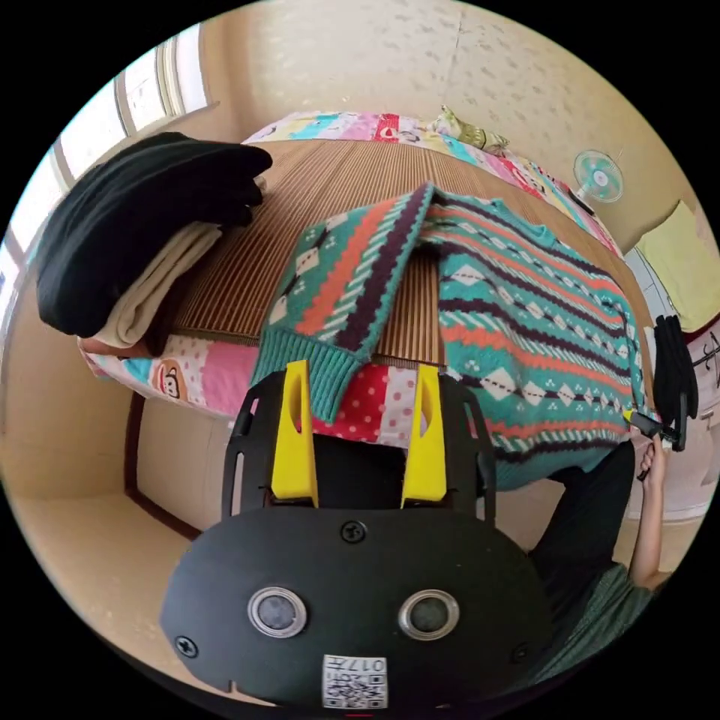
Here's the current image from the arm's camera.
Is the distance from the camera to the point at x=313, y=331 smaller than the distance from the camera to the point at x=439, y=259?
yes

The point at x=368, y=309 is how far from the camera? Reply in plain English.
Roughly 27.9 cm from the viewpoint.

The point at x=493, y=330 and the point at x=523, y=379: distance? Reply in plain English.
It comes to 10.1 cm.

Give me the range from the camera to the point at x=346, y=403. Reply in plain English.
It's 26.9 cm away.

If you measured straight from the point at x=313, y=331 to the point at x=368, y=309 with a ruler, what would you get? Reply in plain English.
~7.9 cm

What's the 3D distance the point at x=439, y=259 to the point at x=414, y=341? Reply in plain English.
Looks like 17.3 cm.

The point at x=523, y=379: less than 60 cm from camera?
yes

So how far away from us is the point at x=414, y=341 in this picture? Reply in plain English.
Depth: 29.2 cm.

